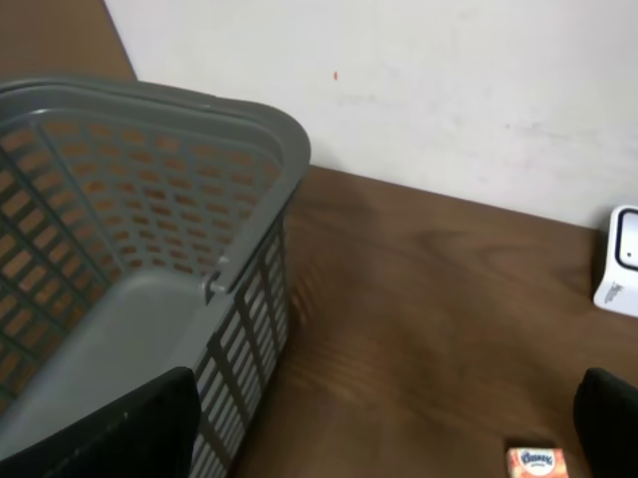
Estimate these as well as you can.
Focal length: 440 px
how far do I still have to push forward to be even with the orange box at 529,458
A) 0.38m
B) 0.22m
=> B) 0.22m
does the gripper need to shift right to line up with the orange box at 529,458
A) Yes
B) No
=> A) Yes
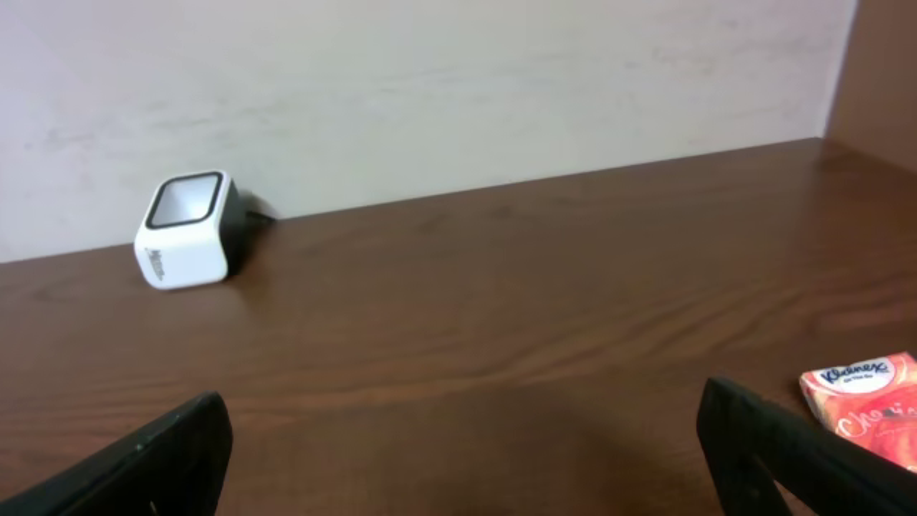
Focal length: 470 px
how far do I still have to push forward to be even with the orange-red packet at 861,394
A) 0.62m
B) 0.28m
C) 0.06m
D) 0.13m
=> D) 0.13m
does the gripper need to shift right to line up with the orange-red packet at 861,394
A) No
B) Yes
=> B) Yes
